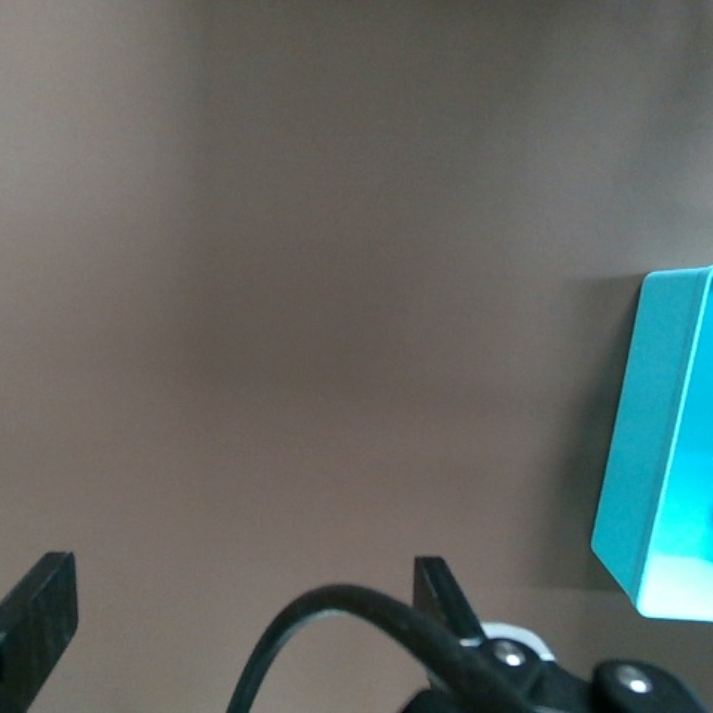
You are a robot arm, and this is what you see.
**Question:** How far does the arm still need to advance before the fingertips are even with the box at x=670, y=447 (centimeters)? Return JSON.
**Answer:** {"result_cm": 27.6}

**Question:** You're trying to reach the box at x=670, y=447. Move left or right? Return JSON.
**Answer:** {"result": "right"}

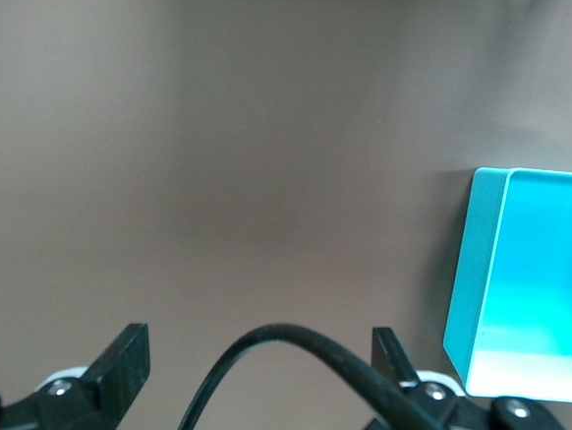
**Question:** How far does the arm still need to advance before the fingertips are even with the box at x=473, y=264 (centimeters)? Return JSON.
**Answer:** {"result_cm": 31.8}

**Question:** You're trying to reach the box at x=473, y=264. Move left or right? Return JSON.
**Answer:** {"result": "right"}

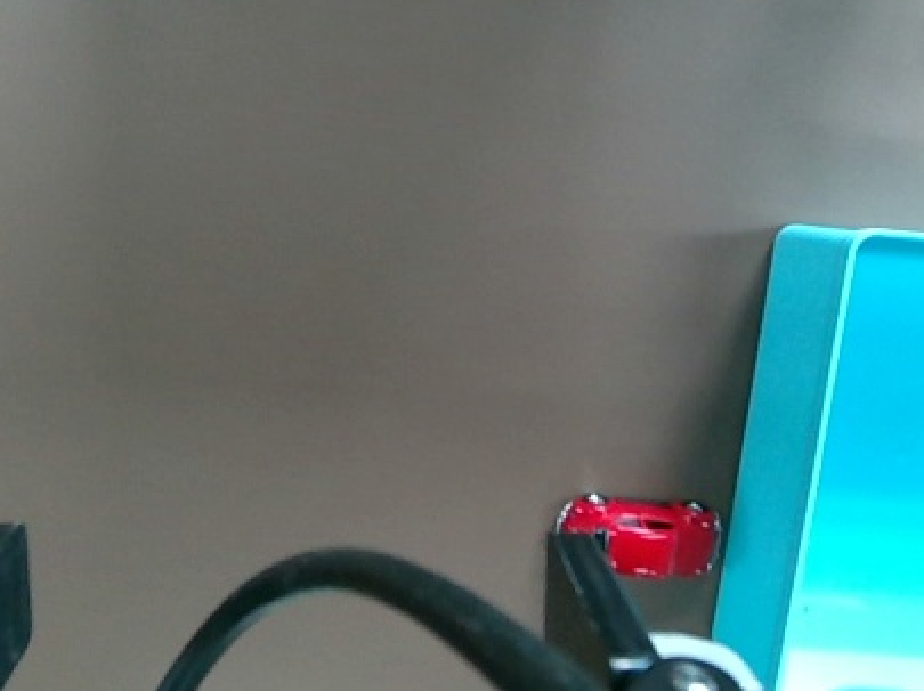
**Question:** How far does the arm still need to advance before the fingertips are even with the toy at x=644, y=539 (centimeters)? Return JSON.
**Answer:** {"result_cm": 34.5}

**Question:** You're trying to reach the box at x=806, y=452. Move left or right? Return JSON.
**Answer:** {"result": "right"}

